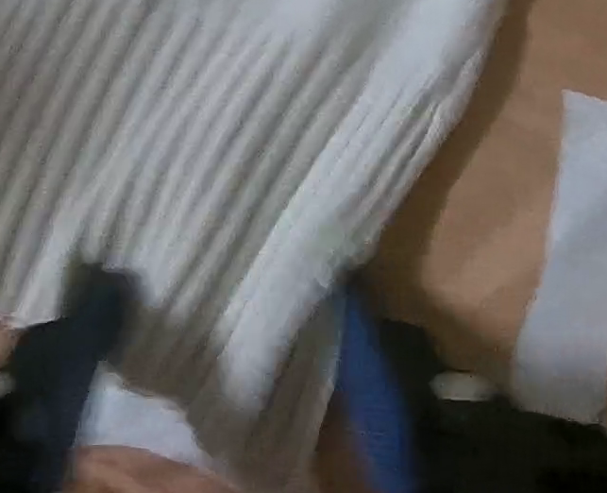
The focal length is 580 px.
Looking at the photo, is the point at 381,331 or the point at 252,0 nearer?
the point at 381,331

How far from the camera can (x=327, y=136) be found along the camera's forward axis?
0.423 ft

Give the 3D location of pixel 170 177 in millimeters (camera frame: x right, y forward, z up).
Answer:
(-29, 125, 15)

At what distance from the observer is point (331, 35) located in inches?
5.20

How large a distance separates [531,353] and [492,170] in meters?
0.043

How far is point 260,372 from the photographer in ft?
0.370

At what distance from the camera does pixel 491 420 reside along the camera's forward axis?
0.076 m

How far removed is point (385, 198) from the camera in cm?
12.5

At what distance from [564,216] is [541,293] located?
1.9 centimetres

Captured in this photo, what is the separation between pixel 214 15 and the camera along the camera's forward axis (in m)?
0.132

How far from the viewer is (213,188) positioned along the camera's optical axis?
12.5 centimetres

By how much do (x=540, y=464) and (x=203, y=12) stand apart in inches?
4.74

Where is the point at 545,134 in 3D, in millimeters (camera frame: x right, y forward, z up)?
(60, 134, 25)

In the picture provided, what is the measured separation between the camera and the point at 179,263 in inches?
4.76

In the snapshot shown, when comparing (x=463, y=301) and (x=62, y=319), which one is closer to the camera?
(x=62, y=319)

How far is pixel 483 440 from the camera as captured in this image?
72 mm

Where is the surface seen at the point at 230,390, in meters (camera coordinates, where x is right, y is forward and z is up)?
(-0.014, 0.114, -0.029)

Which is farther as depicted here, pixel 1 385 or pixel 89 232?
pixel 89 232

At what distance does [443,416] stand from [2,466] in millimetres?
58

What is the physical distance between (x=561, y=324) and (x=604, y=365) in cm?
1.6

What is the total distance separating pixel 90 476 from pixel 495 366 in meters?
0.098

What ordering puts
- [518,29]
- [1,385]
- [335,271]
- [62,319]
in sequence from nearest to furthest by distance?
1. [1,385]
2. [62,319]
3. [335,271]
4. [518,29]

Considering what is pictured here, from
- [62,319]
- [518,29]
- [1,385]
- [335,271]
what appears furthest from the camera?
[518,29]
